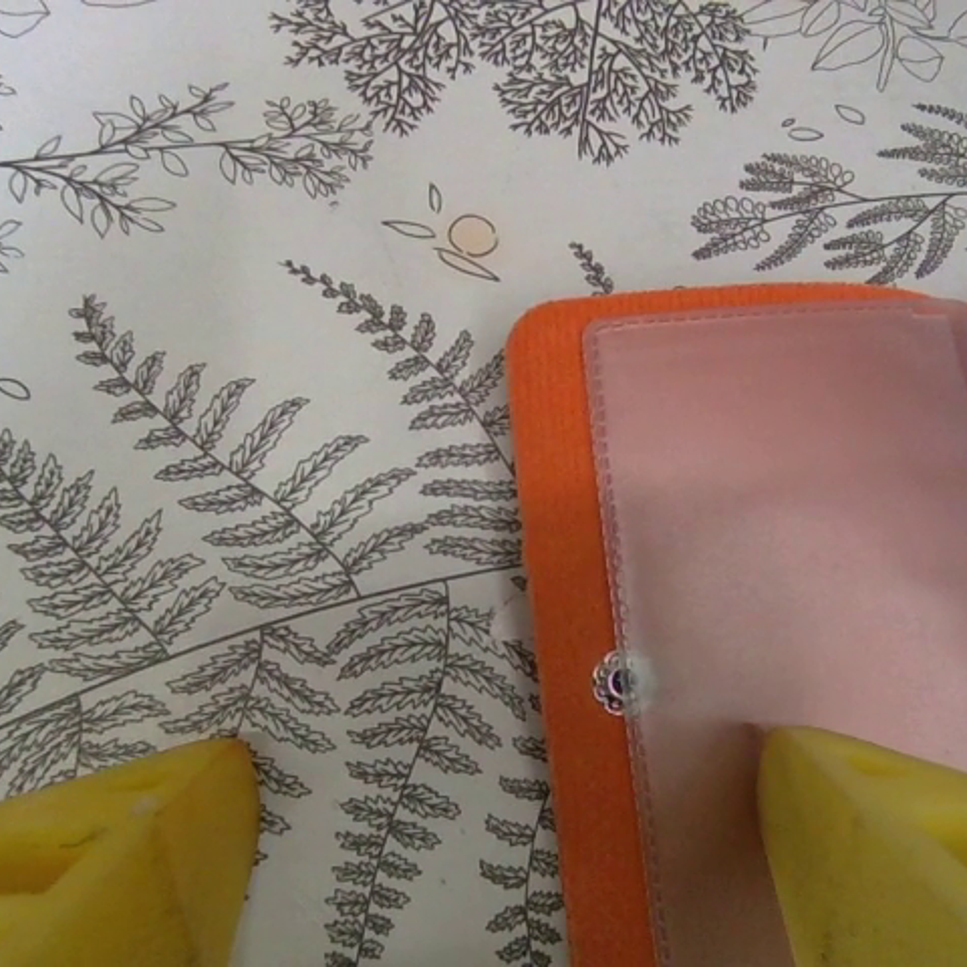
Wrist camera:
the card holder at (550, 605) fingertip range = 0.021 meters
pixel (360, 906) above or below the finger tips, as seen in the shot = below
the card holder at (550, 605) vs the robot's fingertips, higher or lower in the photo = higher
